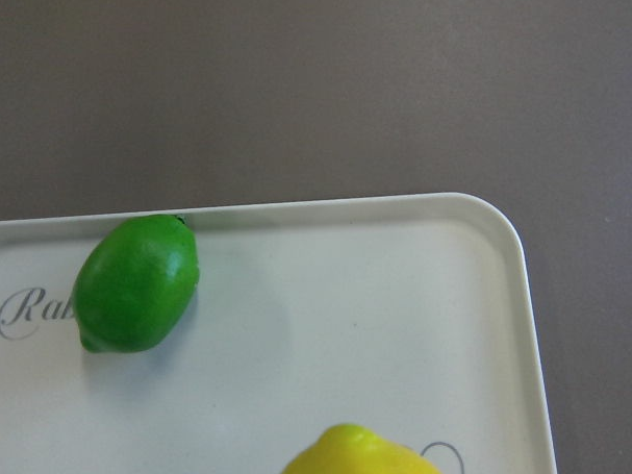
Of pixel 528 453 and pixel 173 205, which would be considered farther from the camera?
pixel 173 205

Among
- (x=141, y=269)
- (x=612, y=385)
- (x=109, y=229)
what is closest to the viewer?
(x=141, y=269)

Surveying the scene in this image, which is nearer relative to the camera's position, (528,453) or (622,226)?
(528,453)

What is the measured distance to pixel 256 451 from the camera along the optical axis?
0.762 ft

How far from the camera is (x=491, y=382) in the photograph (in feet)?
0.764

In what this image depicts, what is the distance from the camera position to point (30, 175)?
0.904 ft

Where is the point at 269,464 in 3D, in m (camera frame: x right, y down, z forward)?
(-0.022, 0.109, 0.230)

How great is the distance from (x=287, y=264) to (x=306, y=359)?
0.164 feet

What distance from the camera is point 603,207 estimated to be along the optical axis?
0.823ft

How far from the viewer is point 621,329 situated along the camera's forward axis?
237 mm

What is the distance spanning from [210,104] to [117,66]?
0.064 meters

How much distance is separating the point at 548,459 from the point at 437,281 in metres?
0.095

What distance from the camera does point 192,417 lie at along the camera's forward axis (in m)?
0.238

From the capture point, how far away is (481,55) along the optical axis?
27.4cm

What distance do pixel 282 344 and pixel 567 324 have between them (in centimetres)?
14.3

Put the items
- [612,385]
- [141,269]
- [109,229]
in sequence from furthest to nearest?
[109,229] → [612,385] → [141,269]

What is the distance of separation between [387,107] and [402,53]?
0.035m

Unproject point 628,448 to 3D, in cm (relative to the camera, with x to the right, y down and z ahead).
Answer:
(14.7, 10.0, 22.5)

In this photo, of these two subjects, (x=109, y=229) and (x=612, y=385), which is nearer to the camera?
(x=612, y=385)

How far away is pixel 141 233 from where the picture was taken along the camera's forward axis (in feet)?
0.722

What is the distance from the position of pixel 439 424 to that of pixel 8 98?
0.304 m

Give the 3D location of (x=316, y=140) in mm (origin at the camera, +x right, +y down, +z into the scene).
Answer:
(0, -54, 269)

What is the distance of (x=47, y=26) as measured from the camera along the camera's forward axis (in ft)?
0.975
